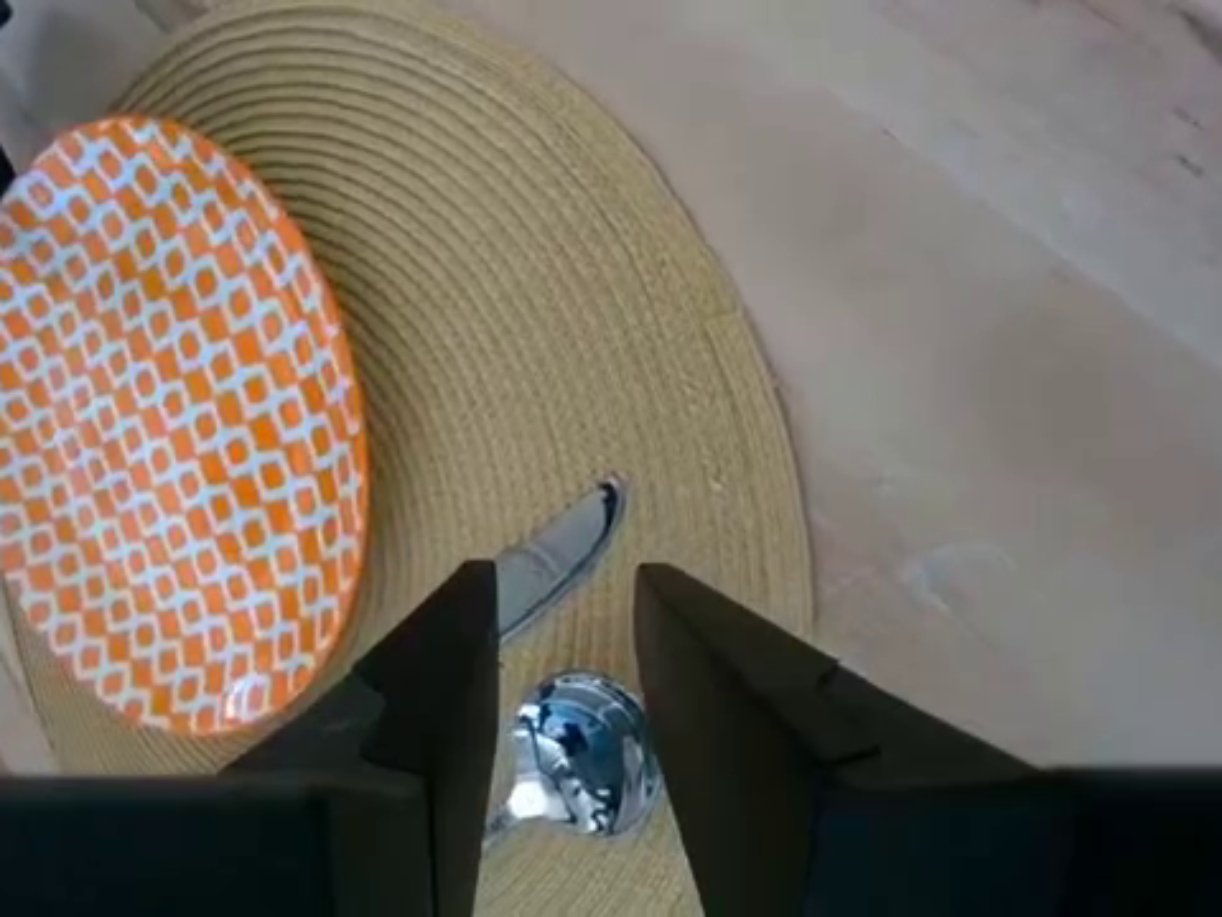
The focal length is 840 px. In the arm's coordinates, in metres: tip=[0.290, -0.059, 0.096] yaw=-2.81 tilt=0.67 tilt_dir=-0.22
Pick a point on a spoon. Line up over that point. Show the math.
Spoon: pixel (589, 785)
Going straight down, the gripper lands at: (788, 534)
Offset right in the picture: about -0.045 m
Offset up in the picture: about -0.065 m
Picture right, in the arm's axes = (cos(yaw), sin(yaw)) = (cos(-2.81), sin(-2.81)) = (-0.946, -0.326)
Picture up, in the arm's axes = (-sin(yaw), cos(yaw)) = (0.326, -0.946)
Move = offset right * picture right + offset up * picture up = -0.045 * (-0.946, -0.326) + (-0.065) * (0.326, -0.946) = (0.021, 0.076) m
Goal = tip + move = (0.290, -0.059) + (0.021, 0.076) = (0.311, 0.017) m
Length of the move = sqrt(0.021^2 + 0.076^2) = 0.079 m
Lined up before the move (within 0.02 m)? 0.079 >= 0.02, so no
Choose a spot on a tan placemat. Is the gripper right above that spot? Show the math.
Tan placemat: pixel (556, 340)
Going straight down, the gripper lands at: (788, 534)
Offset right in the picture: about -0.061 m
Offset up in the picture: about 0.048 m
Picture right, in the arm's axes = (cos(yaw), sin(yaw)) = (cos(-2.81), sin(-2.81)) = (-0.946, -0.326)
Picture up, in the arm's axes = (-sin(yaw), cos(yaw)) = (0.326, -0.946)
Move = offset right * picture right + offset up * picture up = -0.061 * (-0.946, -0.326) + 0.048 * (0.326, -0.946) = (0.073, -0.026) m
Goal = tip + move = (0.290, -0.059) + (0.073, -0.026) = (0.363, -0.085) m
Length of the move = sqrt(0.073^2 + (-0.026)^2) = 0.077 m
Lined up (within 0.02 m)? 0.077 >= 0.02, so no
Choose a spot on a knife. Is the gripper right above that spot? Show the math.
Knife: pixel (548, 561)
Going straight down, the gripper lands at: (788, 534)
Offset right in the picture: about -0.064 m
Offset up in the picture: about -0.011 m
Picture right, in the arm's axes = (cos(yaw), sin(yaw)) = (cos(-2.81), sin(-2.81)) = (-0.946, -0.326)
Picture up, in the arm's axes = (-sin(yaw), cos(yaw)) = (0.326, -0.946)
Move = offset right * picture right + offset up * picture up = -0.064 * (-0.946, -0.326) + (-0.011) * (0.326, -0.946) = (0.057, 0.031) m
Goal = tip + move = (0.290, -0.059) + (0.057, 0.031) = (0.347, -0.028) m
Length of the move = sqrt(0.057^2 + 0.031^2) = 0.065 m
Lined up (within 0.02 m)? 0.065 >= 0.02, so no
